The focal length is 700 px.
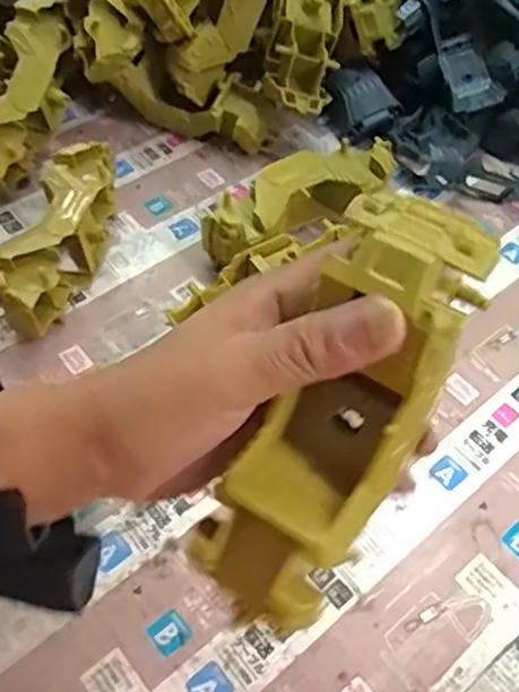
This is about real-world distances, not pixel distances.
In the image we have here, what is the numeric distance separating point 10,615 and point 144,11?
44.9cm

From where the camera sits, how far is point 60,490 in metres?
0.266

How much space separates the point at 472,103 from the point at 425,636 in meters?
0.440

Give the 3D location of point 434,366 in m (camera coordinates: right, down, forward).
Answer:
(0.061, 0.007, 0.240)

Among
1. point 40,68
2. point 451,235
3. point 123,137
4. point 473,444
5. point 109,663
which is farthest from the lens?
point 123,137

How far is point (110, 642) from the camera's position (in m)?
0.382

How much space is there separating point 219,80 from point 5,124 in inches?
7.04

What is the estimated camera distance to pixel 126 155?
0.634 m

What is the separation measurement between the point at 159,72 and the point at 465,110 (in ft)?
0.898

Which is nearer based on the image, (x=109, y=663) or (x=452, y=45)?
(x=109, y=663)

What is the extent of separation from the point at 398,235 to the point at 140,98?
17.47 inches

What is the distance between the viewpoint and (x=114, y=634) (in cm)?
38.5

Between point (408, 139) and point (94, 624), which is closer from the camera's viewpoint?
point (94, 624)

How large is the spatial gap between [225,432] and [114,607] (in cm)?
19.8

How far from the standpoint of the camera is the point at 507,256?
55.3 centimetres

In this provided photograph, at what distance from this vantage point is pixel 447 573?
401 mm

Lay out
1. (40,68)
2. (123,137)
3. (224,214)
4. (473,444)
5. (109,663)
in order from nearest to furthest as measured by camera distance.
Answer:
1. (109,663)
2. (473,444)
3. (224,214)
4. (40,68)
5. (123,137)

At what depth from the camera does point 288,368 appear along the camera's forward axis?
0.232 metres

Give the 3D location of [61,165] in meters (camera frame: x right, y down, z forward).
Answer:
(-0.152, -0.139, 0.545)

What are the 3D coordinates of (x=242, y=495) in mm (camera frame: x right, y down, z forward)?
(-6, 53, 248)

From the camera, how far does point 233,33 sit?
56.1 centimetres

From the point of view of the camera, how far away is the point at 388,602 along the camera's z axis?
1.288ft
